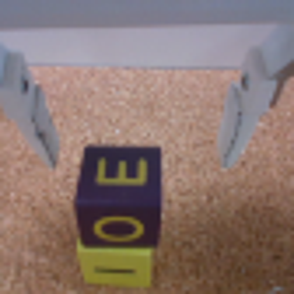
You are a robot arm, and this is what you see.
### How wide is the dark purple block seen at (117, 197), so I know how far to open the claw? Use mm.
33

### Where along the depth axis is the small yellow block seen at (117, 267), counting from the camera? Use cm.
17.9

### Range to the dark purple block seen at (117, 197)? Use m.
0.150

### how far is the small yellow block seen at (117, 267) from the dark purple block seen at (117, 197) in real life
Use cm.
4.7

